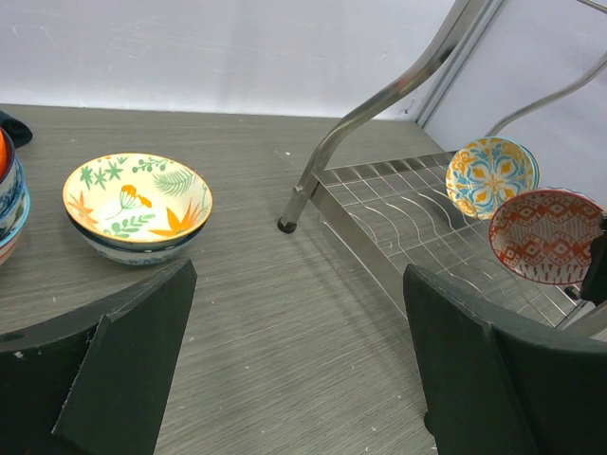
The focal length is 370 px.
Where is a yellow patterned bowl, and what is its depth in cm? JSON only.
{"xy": [139, 201], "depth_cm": 37.3}
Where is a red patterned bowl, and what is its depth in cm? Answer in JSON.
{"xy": [542, 231], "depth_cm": 42.9}
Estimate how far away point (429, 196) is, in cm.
63.3
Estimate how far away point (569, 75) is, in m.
0.643
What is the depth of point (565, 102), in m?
0.652
